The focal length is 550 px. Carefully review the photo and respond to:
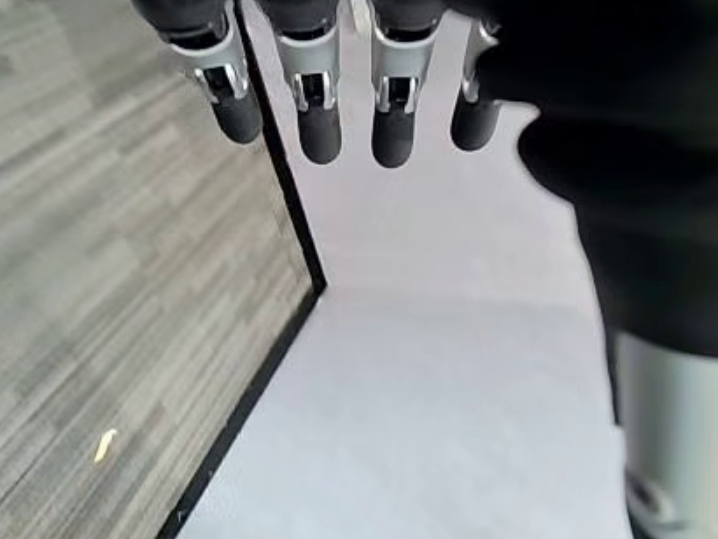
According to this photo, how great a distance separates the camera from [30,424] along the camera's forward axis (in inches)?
33.30

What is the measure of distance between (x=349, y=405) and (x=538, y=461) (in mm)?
380

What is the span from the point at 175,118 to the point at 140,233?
24.1cm

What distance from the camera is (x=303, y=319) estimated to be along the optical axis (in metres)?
1.382

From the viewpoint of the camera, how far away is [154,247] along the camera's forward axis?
3.451ft

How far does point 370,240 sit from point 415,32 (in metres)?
1.284

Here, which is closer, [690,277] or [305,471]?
[690,277]

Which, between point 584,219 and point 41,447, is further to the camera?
point 41,447

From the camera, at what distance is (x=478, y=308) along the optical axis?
51.26 inches

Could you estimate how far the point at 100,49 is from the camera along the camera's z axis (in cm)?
88.7

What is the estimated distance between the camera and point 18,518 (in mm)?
829

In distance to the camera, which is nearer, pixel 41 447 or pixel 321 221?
pixel 41 447

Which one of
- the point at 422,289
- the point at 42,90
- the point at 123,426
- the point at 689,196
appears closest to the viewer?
the point at 689,196

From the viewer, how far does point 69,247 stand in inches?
34.58

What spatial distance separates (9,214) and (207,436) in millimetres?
634

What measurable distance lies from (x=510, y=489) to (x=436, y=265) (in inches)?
22.11

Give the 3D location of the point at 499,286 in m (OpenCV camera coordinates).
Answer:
(0.347, 0.040, 1.350)

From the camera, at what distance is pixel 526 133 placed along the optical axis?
2.85 inches

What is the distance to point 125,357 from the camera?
1.016 m

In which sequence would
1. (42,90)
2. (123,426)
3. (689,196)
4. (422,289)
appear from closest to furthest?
1. (689,196)
2. (42,90)
3. (123,426)
4. (422,289)

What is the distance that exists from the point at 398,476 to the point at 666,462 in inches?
40.46

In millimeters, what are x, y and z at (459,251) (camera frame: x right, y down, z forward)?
(248, -46, 1344)

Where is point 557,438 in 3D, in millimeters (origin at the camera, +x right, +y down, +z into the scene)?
(378, 321, 1059)
